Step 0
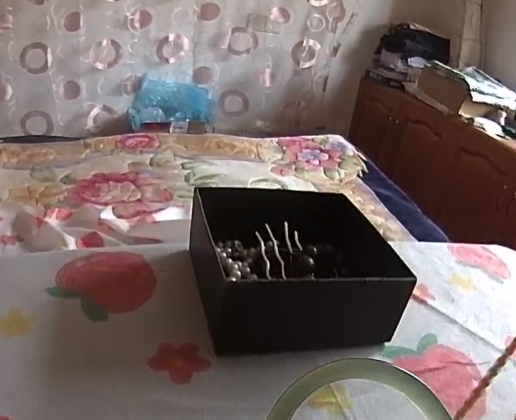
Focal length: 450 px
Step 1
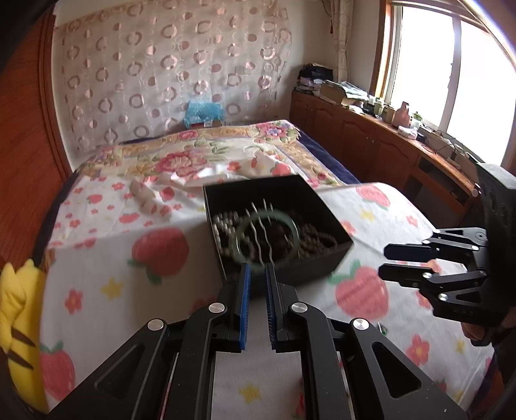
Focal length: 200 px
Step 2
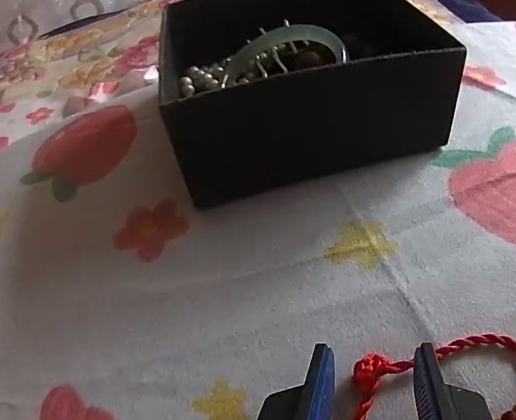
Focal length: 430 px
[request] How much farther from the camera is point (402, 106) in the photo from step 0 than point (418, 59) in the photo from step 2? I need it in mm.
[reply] 1873mm
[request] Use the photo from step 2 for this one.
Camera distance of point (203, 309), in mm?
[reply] about 158mm
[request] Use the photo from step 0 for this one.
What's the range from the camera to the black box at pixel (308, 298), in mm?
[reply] about 255mm
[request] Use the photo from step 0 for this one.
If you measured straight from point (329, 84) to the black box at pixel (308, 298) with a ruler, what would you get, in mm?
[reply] about 2172mm
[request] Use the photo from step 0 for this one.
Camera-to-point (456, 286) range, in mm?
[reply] about 385mm
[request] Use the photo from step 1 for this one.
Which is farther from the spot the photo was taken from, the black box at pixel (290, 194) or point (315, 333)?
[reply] the black box at pixel (290, 194)
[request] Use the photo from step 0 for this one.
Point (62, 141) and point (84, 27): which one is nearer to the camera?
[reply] point (62, 141)
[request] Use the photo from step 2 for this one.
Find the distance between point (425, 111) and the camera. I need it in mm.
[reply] about 177mm
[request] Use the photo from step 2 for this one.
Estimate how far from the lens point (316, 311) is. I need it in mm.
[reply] about 149mm
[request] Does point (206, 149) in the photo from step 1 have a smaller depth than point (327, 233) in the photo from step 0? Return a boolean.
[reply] false
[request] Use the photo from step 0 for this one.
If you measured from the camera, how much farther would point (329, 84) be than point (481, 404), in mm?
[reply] about 2022mm
